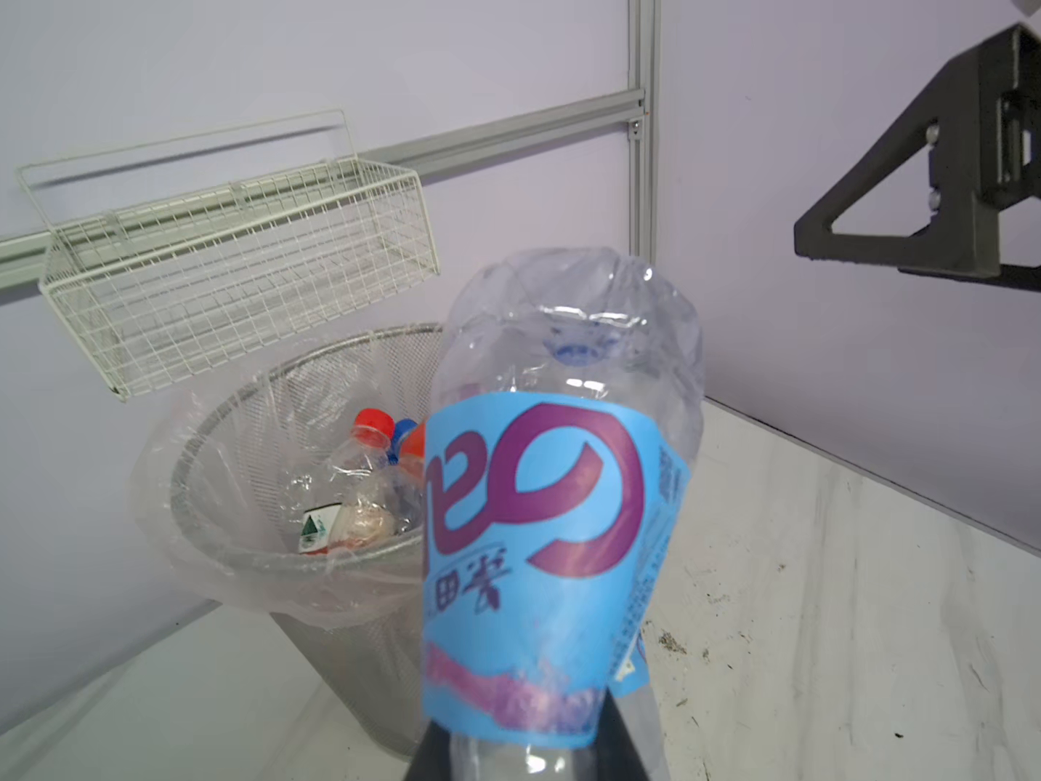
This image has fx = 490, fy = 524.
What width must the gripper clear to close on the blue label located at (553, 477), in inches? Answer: 1.5 inches.
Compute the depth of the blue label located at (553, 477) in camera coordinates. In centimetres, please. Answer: 7.7 centimetres.
